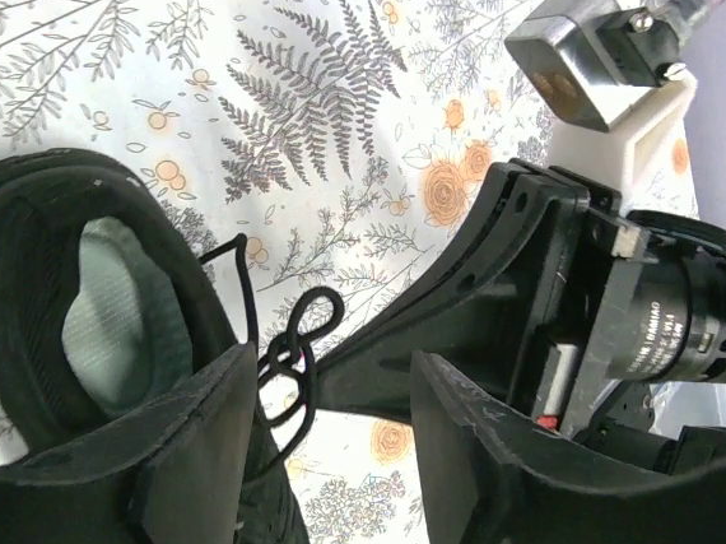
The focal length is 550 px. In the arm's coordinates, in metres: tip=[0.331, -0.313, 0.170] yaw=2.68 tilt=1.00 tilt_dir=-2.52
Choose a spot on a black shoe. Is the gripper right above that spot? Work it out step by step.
Black shoe: at (55, 207)
Where the gripper would land: (192, 333)
Gap right in the image ~ -0.061 m
Gap up in the image ~ 0.042 m
Image right, in the arm's axes = (cos(yaw), sin(yaw)) = (cos(2.68), sin(2.68)) = (-0.895, 0.445)
Image up, in the arm's axes = (-sin(yaw), cos(yaw)) = (-0.445, -0.895)
Move = gap right * image right + gap up * image up = -0.061 * (-0.895, 0.445) + 0.042 * (-0.445, -0.895) = (0.036, -0.065) m
New position = tip + move = (0.331, -0.313) + (0.036, -0.065) = (0.367, -0.378) m
Distance to move = sqrt(0.036**2 + (-0.065)**2) = 0.074 m
Lined up (within 0.02 m)? 0.074 >= 0.02, so no
